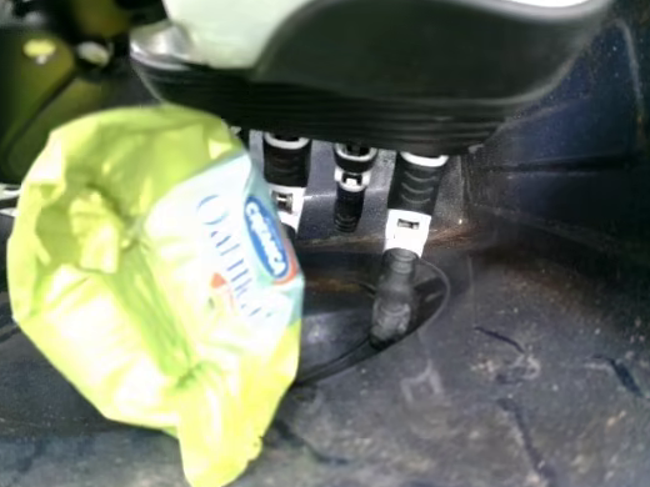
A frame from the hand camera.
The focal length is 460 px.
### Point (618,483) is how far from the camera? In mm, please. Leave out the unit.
46

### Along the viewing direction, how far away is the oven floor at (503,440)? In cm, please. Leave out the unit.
6.3

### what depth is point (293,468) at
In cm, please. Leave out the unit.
6.4

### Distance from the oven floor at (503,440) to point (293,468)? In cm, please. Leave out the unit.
3.2

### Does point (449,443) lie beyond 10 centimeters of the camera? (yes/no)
No

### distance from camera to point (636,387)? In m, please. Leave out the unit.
0.066

